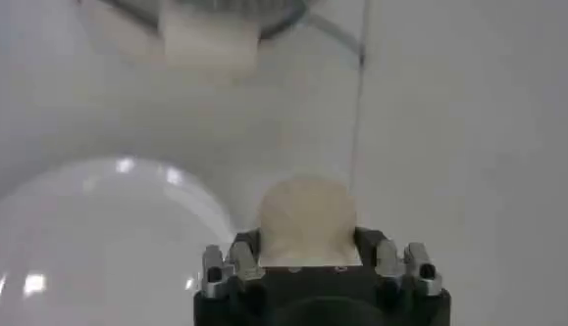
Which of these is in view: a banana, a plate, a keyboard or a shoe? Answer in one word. Plate
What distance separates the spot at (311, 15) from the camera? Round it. 22 inches
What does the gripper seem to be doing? It seems to be holding or reaching for a pale, rounded object above a light surface.
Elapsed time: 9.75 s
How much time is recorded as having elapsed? The recorded elapsed time is 9.75 s.
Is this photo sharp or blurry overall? Rather blurry and soft
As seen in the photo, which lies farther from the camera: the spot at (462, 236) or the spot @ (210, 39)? the spot at (462, 236)
